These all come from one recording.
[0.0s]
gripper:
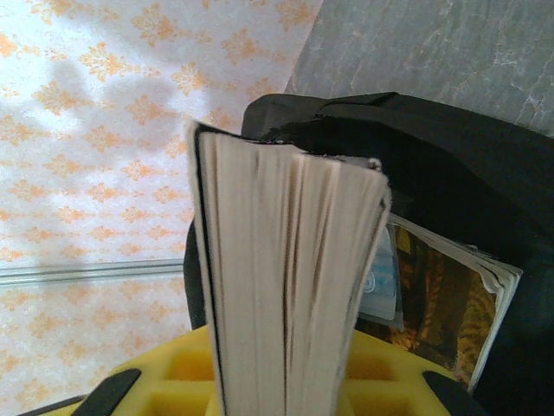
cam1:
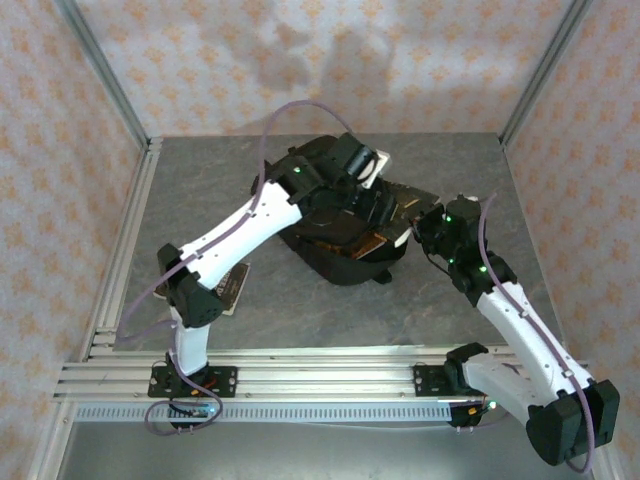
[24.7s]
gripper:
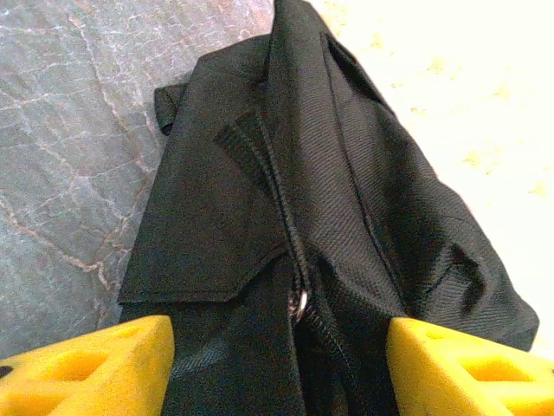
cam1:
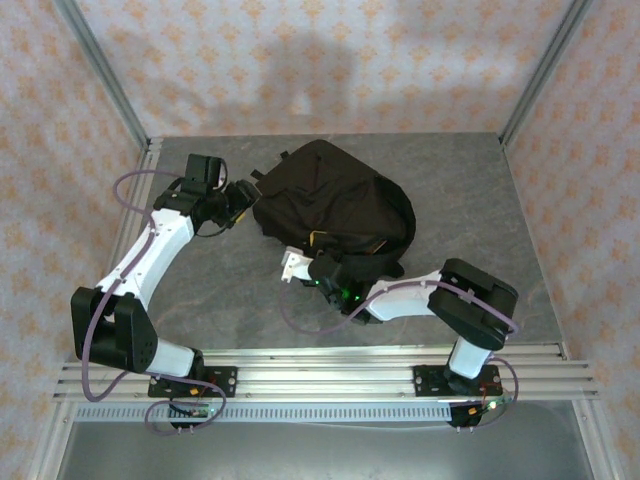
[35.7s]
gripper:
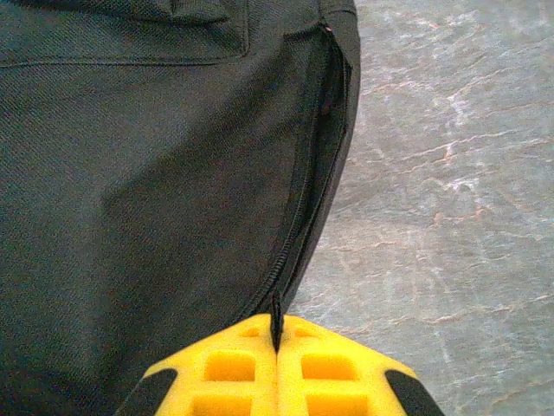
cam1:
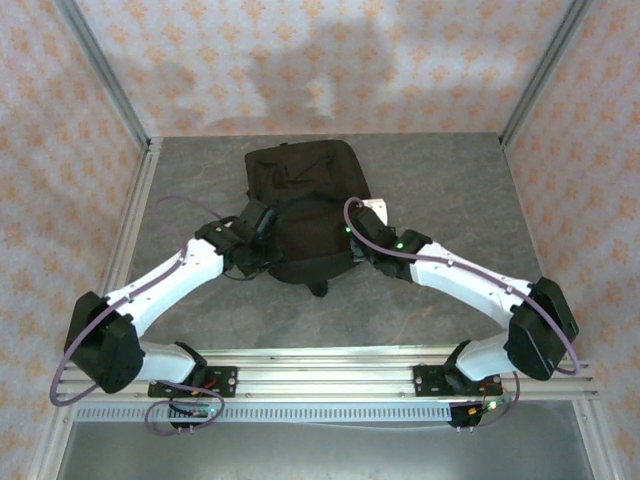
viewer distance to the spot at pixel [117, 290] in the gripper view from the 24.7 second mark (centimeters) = 17
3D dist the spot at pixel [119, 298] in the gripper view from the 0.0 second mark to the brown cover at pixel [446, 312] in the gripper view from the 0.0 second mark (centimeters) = 83
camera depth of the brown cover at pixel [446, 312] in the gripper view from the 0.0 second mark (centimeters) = 24
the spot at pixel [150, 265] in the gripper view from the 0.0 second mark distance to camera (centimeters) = 91
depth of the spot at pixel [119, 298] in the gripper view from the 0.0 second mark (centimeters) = 85
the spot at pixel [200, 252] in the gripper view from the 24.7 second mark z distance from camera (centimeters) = 14
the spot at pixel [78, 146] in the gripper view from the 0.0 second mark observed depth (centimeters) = 57
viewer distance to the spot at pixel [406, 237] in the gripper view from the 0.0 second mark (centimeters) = 26
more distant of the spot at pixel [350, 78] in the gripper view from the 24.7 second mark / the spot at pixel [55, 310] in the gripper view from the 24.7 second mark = spot at pixel [350, 78] in the gripper view from the 24.7 second mark
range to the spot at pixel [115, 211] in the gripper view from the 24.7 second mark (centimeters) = 18
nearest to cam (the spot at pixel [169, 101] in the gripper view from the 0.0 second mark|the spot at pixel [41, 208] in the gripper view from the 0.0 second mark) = spot at pixel [169, 101] in the gripper view from the 0.0 second mark
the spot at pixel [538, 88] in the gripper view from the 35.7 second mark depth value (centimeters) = 28
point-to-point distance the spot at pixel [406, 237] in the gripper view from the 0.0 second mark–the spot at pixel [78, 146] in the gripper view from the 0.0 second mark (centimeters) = 56
